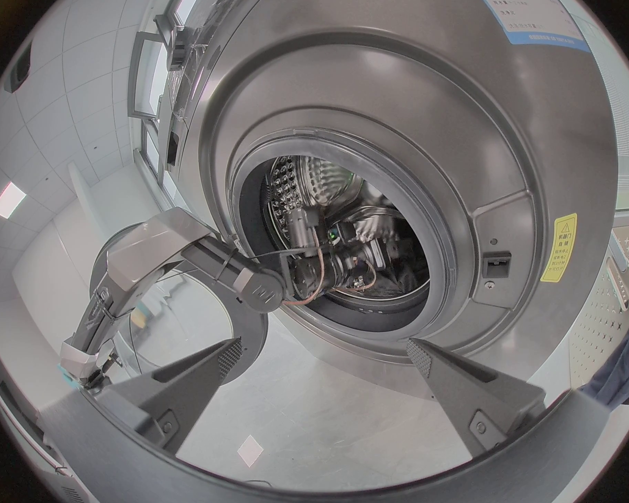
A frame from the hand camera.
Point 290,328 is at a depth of 0.511m.
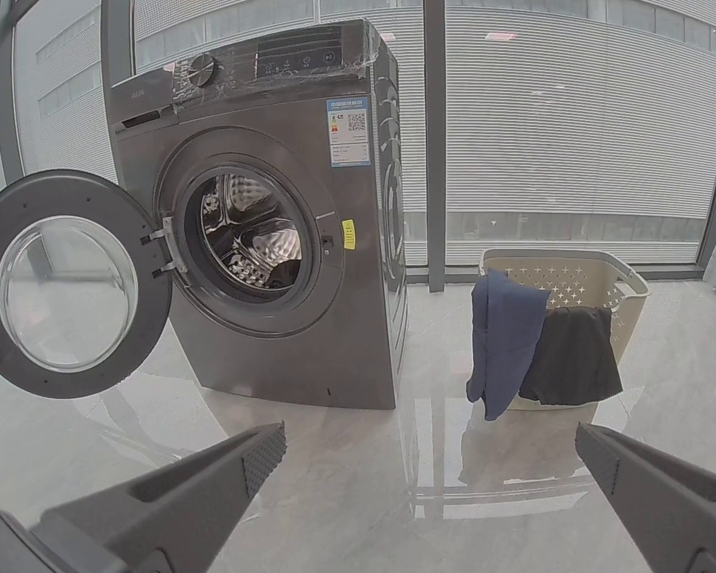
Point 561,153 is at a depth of 1.035m.
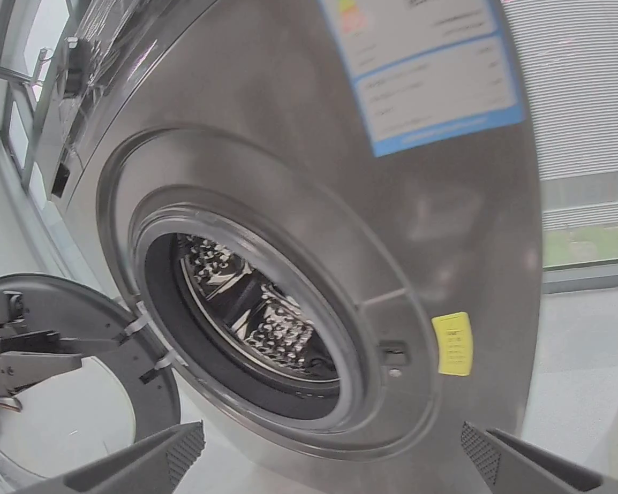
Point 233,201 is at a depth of 0.197m.
